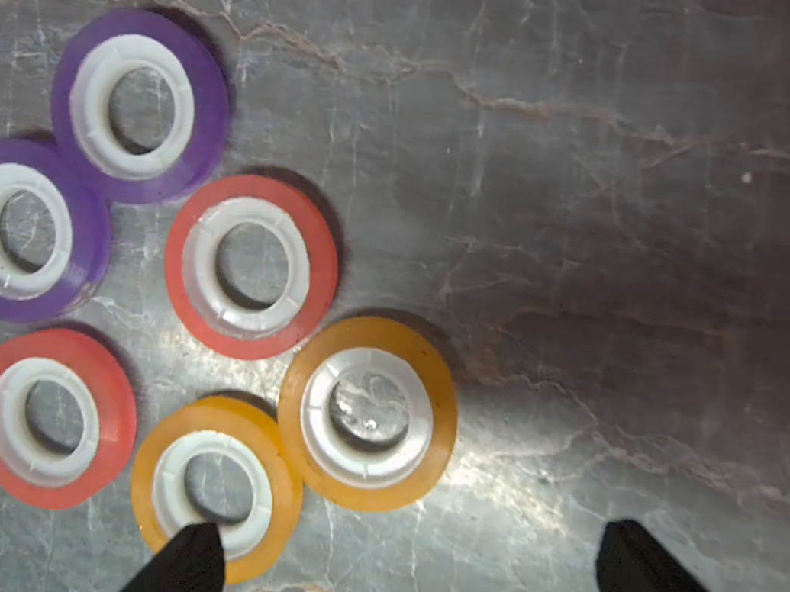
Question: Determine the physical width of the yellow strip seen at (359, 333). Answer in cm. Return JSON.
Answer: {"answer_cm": 5.5}

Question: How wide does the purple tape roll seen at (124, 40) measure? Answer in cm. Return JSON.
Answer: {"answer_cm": 5.5}

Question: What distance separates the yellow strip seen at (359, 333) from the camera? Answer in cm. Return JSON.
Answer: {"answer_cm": 15.7}

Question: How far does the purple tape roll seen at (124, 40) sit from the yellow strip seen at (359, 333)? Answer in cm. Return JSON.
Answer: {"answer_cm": 10.7}

